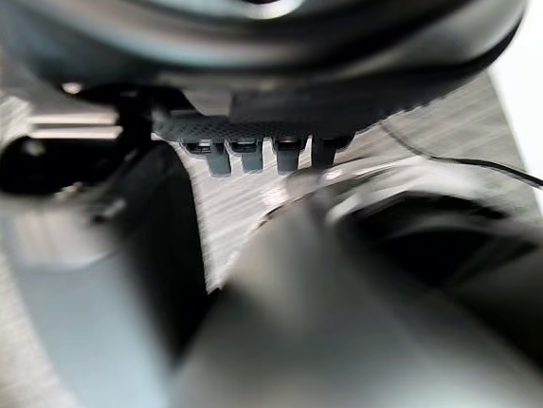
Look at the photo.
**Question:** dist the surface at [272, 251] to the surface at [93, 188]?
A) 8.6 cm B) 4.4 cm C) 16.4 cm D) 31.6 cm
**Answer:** B) 4.4 cm

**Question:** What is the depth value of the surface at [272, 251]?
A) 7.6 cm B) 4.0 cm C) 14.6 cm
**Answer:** A) 7.6 cm

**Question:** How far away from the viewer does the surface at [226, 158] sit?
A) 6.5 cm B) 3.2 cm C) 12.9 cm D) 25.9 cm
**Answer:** C) 12.9 cm

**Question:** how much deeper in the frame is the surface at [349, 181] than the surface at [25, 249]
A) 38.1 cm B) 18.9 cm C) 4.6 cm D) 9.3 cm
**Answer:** B) 18.9 cm

